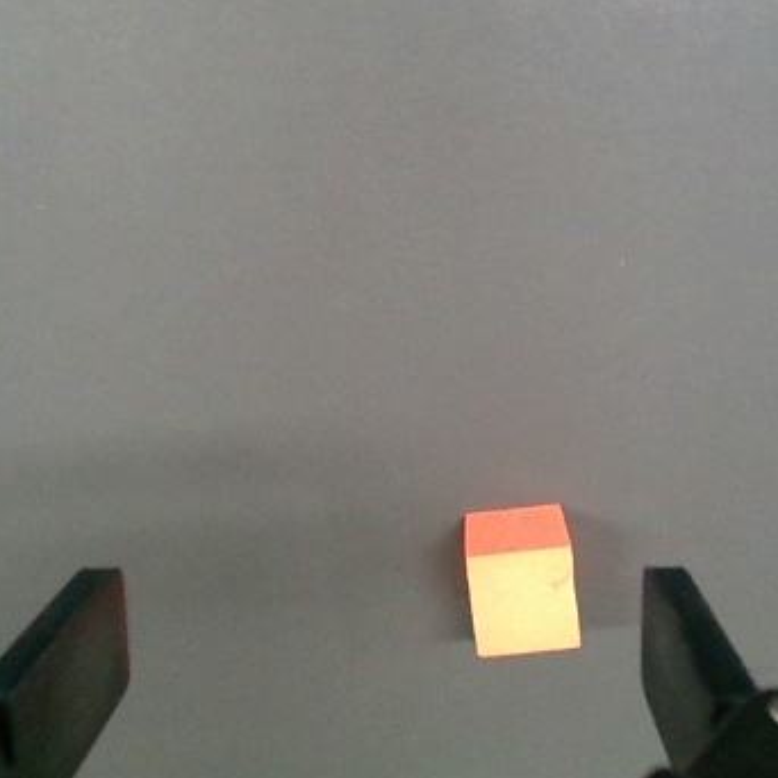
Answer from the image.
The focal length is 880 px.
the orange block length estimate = 3 inches.
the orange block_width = 2 inches.
